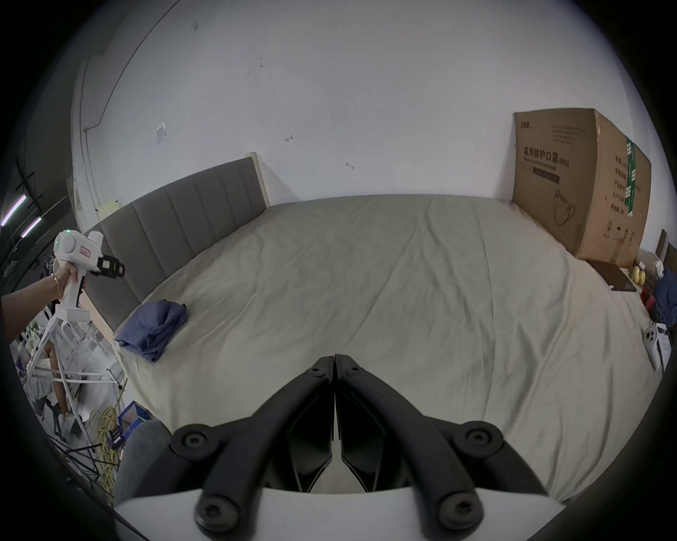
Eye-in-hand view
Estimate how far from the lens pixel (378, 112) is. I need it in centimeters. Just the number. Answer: 78.4
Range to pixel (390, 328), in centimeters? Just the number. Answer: 31.3
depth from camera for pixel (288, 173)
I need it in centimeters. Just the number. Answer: 111.3
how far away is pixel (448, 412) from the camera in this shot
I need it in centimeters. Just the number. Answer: 18.3
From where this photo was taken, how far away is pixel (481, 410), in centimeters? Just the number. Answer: 16.9
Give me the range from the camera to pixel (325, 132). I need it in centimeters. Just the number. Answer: 91.5
